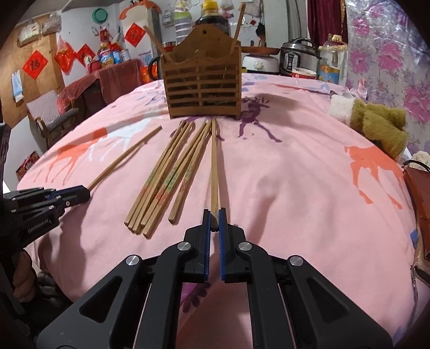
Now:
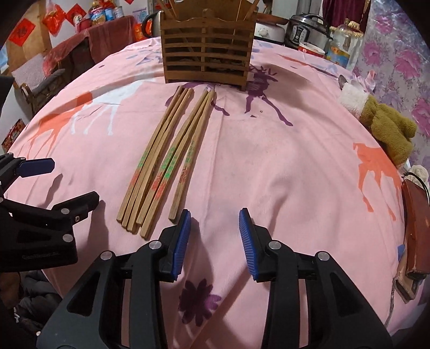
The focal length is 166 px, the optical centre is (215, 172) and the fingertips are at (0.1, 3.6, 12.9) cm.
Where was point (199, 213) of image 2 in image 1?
[195, 215]
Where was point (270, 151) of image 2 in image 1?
[261, 164]
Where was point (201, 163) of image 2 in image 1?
[199, 177]
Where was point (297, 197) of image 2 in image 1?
[287, 199]
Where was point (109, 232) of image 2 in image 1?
[116, 233]
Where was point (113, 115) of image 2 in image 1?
[126, 146]
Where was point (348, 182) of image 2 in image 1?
[341, 180]
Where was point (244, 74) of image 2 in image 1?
[236, 104]
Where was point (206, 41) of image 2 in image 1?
[200, 78]
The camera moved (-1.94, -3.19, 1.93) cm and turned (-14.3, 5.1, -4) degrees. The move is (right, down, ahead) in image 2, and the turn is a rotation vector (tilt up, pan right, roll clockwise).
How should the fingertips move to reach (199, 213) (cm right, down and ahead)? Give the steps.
In image 1: (195, 215)
Lens distortion: small
With the camera's turn undone = (195, 215) rotated by (14.3, -5.1, 4) degrees = (179, 171)
Shift in y = 171 − 213 = -42 px
Pixels from centre = 171 − 172 = -1 px
Depth = (focal length × move down − pixels from centre × move ahead) ÷ shift = (166 × (-3.19) − (-1) × 1.93) ÷ (-42) = (-529.54 − (-1.93)) ÷ (-42) = -527.61 ÷ (-42) = 12.6 cm
Right of the camera ≈ -1.2 cm
Down from the camera ≈ 3.3 cm
Offset = (right, down, depth) − fingertips = (-1.2, 3.3, 12.6) − (0.1, 3.6, 12.9) = (-1.3, -0.3, -0.3) cm
Would closing now pinch that exact spot? yes
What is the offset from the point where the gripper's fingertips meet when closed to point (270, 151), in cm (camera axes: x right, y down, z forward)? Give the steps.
In image 1: (261, 164)
Lens distortion: small
With the camera's turn undone = (261, 164) rotated by (14.3, -5.1, 4) degrees = (249, 125)
Shift in y = 125 − 151 = -26 px
Pixels from centre = 125 − 172 = -47 px
Depth = (focal length × move down − pixels from centre × move ahead) ÷ shift = (166 × (-3.19) − (-47) × 1.93) ÷ (-26) = (-529.54 − (-90.71)) ÷ (-26) = -438.83 ÷ (-26) = 16.9 cm
Right of the camera ≈ 5.9 cm
Down from the camera ≈ -2.2 cm
Offset = (right, down, depth) − fingertips = (5.9, -2.2, 16.9) − (0.1, 3.6, 12.9) = (5.8, -5.8, 4.0) cm
Would closing now pinch that exact spot? no
